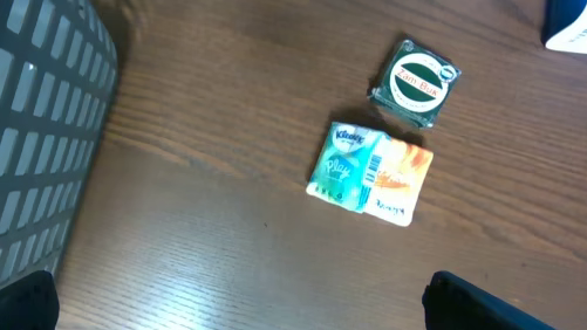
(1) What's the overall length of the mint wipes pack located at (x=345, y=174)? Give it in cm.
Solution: 7.3 centimeters
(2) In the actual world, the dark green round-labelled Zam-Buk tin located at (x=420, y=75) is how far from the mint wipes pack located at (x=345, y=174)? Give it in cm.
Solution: 12.2 centimeters
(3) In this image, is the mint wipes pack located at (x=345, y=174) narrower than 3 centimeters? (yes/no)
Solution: no
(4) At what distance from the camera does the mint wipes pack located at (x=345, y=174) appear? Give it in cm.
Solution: 34.0 centimeters
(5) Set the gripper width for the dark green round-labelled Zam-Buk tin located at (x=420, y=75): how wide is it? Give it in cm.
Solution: 6.3 centimeters
